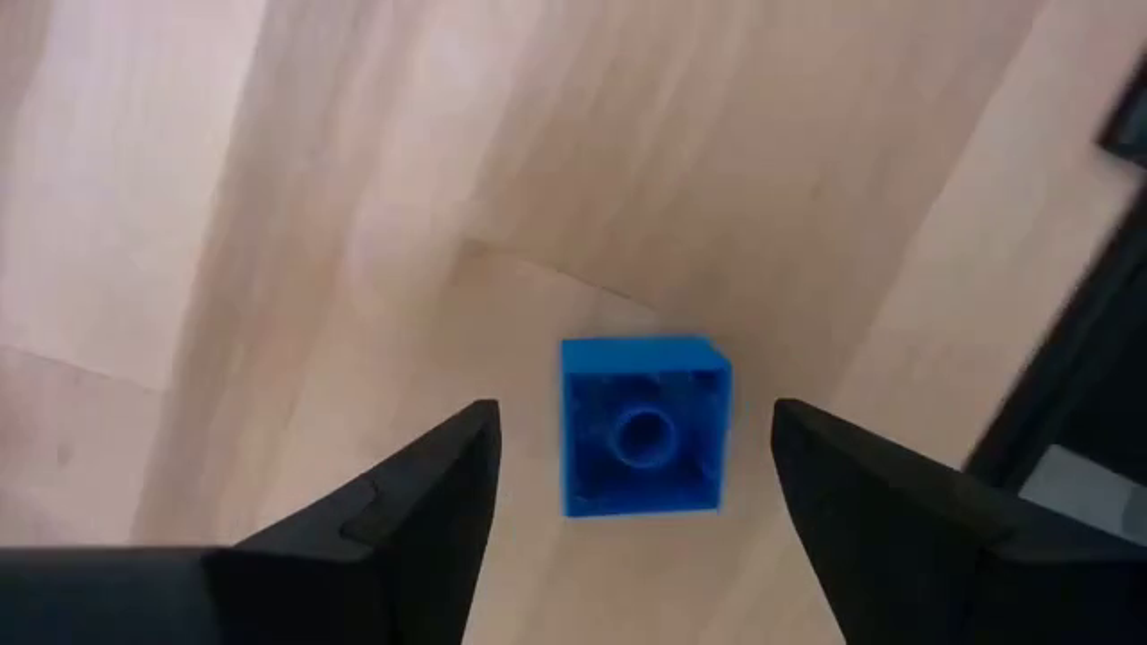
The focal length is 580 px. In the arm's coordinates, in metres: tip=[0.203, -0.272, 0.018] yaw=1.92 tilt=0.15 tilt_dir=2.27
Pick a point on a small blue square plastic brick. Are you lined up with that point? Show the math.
Small blue square plastic brick: pixel (647, 386)
Going straight down, the gripper lands at: (627, 420)
Gap right in the image ~ 0.004 m
Gap up in the image ~ 0.006 m
Image right, in the arm's axes = (cos(yaw), sin(yaw)) = (cos(1.92), sin(1.92)) = (-0.342, 0.940)
Image up, in the arm's axes = (-sin(yaw), cos(yaw)) = (-0.940, -0.342)
Move = gap right * image right + gap up * image up = 0.004 * (-0.342, 0.940) + 0.006 * (-0.940, -0.342) = (-0.007, 0.002) m
New position = tip + move = (0.203, -0.272) + (-0.007, 0.002) = (0.196, -0.270) m
Length of the move = sqrt((-0.007)**2 + 0.002**2) = 0.007 m
Lined up (within 0.02 m)? 0.007 < 0.02, so yes
